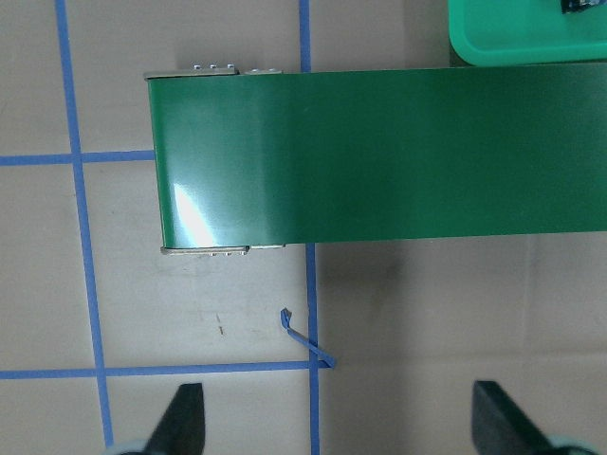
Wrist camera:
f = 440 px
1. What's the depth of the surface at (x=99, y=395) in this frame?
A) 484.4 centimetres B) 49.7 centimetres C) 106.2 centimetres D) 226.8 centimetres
B) 49.7 centimetres
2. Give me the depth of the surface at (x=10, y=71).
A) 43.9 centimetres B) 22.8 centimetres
A) 43.9 centimetres
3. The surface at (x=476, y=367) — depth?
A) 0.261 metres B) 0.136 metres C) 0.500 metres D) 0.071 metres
C) 0.500 metres
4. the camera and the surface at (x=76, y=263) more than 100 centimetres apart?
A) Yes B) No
B) No
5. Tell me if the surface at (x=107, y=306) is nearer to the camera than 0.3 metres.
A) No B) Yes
A) No
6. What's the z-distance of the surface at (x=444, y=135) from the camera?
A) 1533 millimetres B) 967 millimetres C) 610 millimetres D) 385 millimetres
D) 385 millimetres
